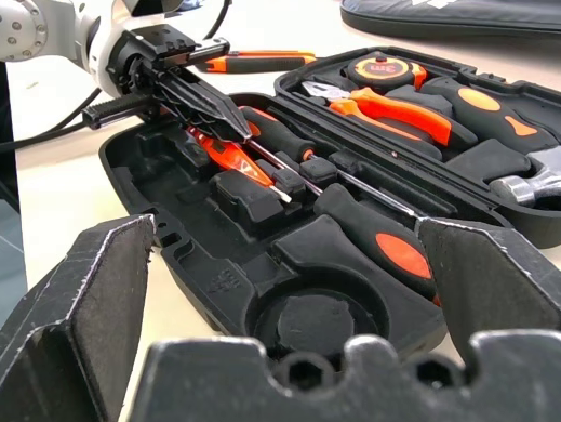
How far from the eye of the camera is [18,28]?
0.918 ft

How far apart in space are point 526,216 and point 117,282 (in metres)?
0.202

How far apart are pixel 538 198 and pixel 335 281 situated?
0.125 m

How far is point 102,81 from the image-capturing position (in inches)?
11.23

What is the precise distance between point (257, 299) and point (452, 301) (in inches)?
4.34

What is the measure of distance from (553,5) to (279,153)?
344mm

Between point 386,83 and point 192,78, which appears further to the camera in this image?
point 386,83

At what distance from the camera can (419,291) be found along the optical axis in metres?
0.186

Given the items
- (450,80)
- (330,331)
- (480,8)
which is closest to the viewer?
(330,331)

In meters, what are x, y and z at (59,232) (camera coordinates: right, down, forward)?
(-0.141, 0.013, 0.267)

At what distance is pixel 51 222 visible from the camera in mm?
275

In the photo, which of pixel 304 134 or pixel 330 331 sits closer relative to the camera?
pixel 330 331

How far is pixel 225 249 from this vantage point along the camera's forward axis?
227mm

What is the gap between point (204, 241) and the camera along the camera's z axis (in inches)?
9.11

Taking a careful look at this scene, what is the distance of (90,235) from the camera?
0.075m

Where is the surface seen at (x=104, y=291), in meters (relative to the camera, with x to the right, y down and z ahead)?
(-0.029, 0.013, 0.068)

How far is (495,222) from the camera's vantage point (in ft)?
0.667

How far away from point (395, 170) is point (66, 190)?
229 millimetres

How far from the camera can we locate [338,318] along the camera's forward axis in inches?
7.06

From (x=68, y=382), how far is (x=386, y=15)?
1.771 ft

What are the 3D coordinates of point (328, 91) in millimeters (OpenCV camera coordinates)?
(38, -97, 349)

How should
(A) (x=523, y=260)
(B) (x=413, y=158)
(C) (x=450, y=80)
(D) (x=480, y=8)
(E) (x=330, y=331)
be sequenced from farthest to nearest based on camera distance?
(D) (x=480, y=8)
(C) (x=450, y=80)
(B) (x=413, y=158)
(E) (x=330, y=331)
(A) (x=523, y=260)
